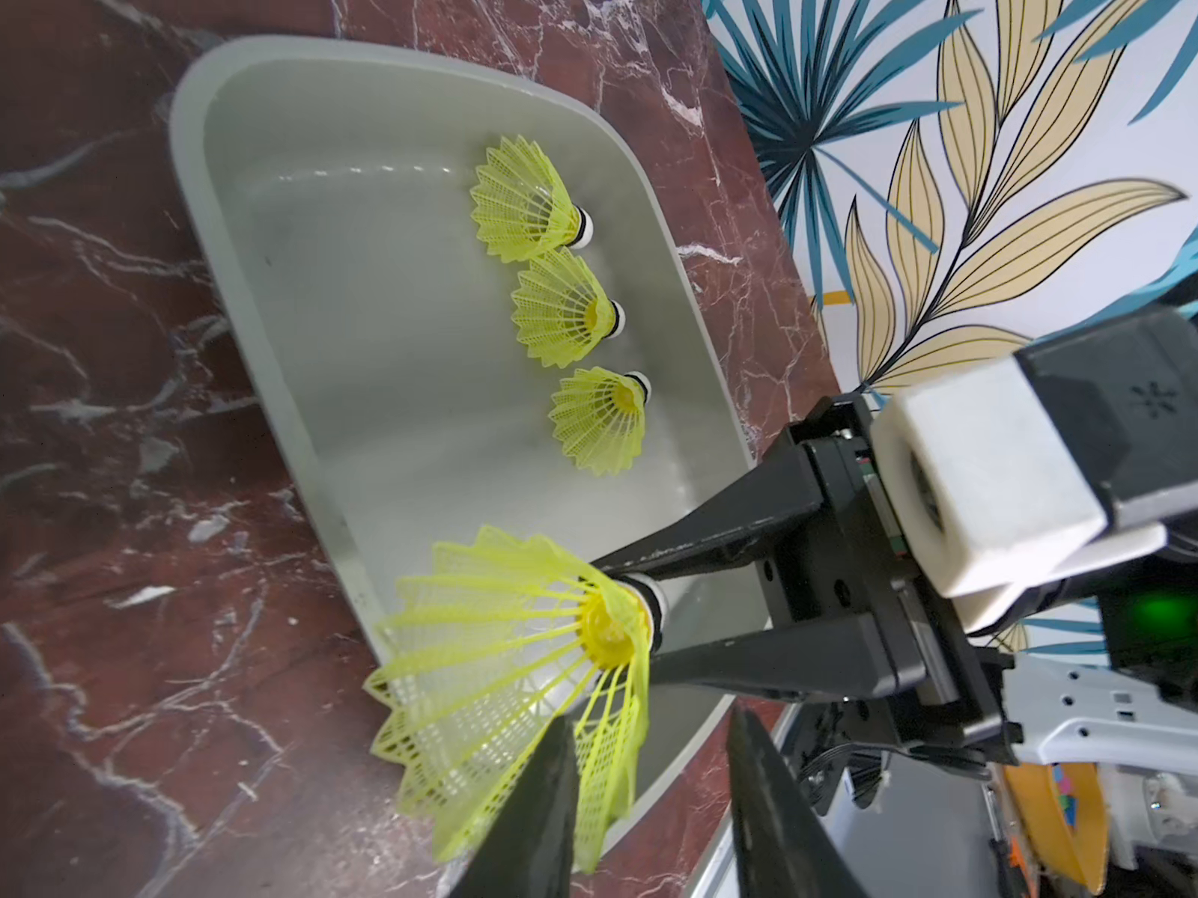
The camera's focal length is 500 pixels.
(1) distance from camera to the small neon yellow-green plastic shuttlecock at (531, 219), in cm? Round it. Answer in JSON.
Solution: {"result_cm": 32}
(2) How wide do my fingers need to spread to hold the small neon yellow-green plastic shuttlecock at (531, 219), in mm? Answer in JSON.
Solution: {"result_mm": 61}
